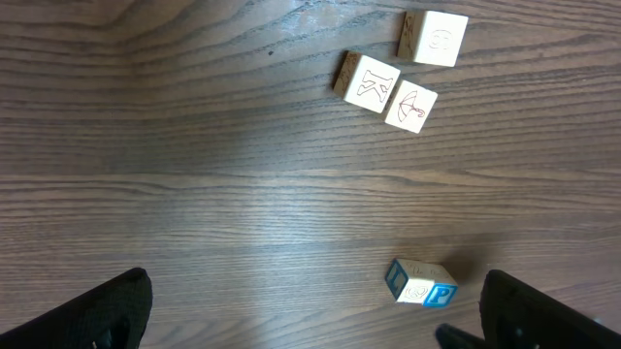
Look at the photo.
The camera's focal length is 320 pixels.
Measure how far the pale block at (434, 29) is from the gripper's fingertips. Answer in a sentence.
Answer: I estimate 0.176 m.
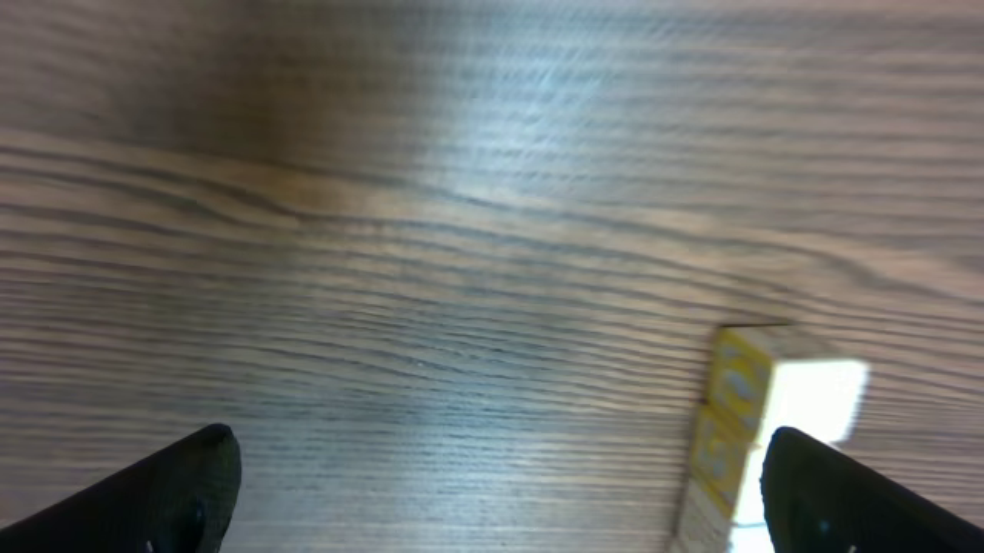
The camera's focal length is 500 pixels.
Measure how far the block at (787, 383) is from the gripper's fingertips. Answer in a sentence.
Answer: I estimate 0.102 m.
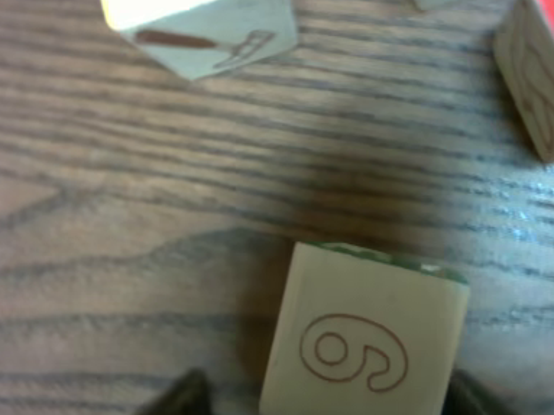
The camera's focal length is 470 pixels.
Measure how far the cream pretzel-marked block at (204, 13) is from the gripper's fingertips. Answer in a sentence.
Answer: I estimate 0.077 m.
